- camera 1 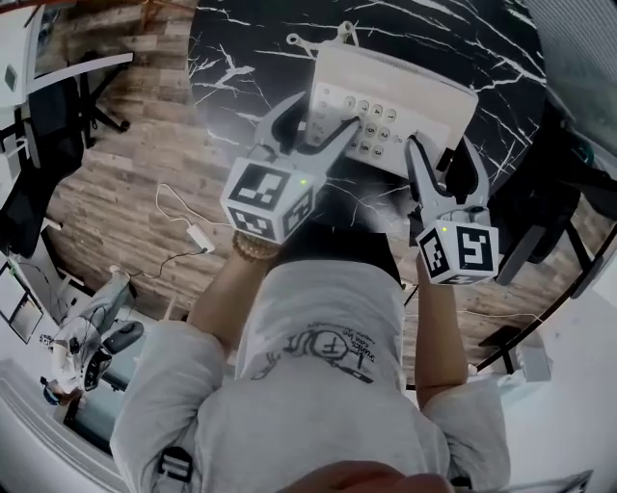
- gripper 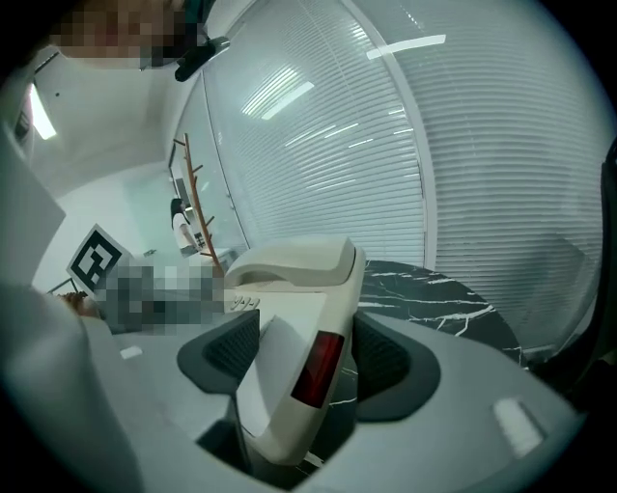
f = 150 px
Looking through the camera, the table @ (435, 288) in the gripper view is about 32 centimeters away.
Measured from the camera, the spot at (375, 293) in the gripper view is 40 centimeters away.
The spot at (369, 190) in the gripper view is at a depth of 46 centimeters.
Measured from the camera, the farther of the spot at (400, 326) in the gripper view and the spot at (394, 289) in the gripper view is the spot at (394, 289) in the gripper view.
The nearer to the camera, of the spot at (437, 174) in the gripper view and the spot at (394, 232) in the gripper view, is the spot at (437, 174) in the gripper view.
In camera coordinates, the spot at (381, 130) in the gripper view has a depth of 36 centimeters.
